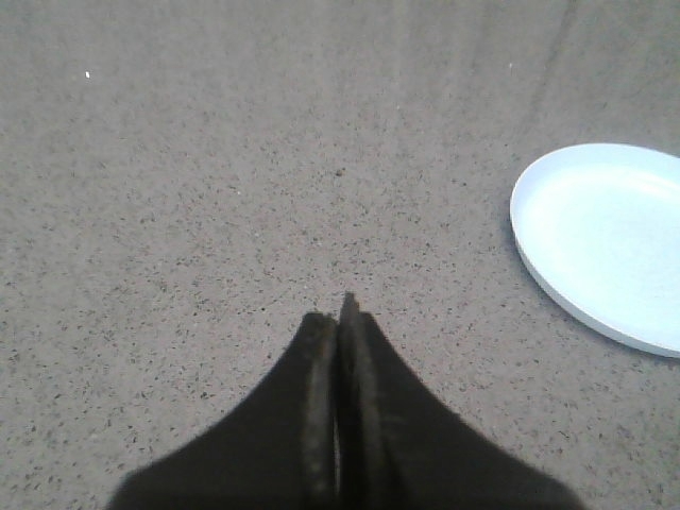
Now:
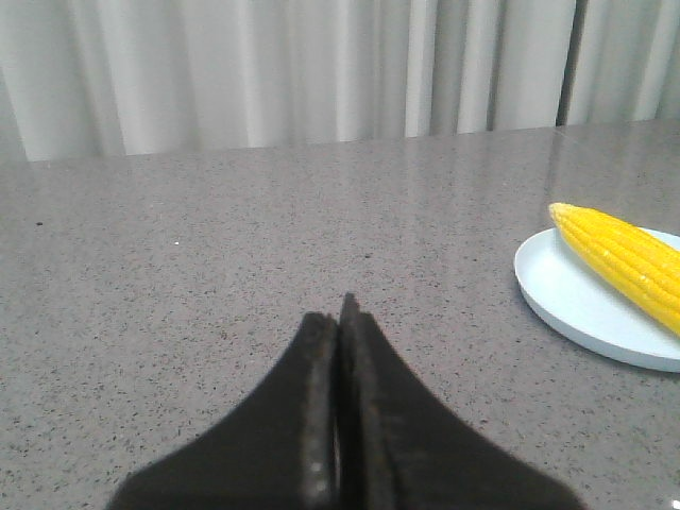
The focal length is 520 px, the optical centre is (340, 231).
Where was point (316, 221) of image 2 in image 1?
[280, 116]
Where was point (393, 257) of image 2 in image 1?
[369, 176]
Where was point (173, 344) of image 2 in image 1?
[105, 298]
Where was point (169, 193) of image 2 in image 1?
[100, 63]
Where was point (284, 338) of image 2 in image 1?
[236, 293]
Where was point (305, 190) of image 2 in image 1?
[268, 66]
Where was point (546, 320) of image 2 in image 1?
[538, 280]
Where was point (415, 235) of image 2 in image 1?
[398, 143]
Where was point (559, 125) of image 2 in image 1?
out of view
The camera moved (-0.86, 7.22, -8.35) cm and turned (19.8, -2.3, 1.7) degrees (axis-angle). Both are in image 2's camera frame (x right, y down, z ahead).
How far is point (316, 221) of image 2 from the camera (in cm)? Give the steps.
Same point in image 1: (280, 116)
Lens distortion: small
Without the rotation = (280, 116) rotated by (-19.8, 2.3, -1.7) degrees = (301, 299)
Parallax in y = 299 − 221 = 78 px
Pixels from centre = 299 − 231 = 68 px
Depth = (focal length × move down − pixels from centre × move ahead) / parallax = (520 × 7.22 − 68 × (-8.35)) / 78 = (3754.4 − (-567.8)) / 78 = 4322.2 / 78 = 55.4 cm
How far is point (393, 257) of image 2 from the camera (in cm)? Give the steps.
Same point in image 1: (369, 176)
Lens distortion: small
Without the rotation = (369, 176) rotated by (-19.8, 2.3, -1.7) degrees = (392, 357)
Parallax in y = 357 − 257 = 100 px
Pixels from centre = 357 − 231 = 126 px
Depth = (focal length × move down − pixels from centre × move ahead) / parallax = (520 × 7.22 − 126 × (-8.35)) / 100 = (3754.4 − (-1052.1)) / 100 = 4806.5 / 100 = 48.1 cm
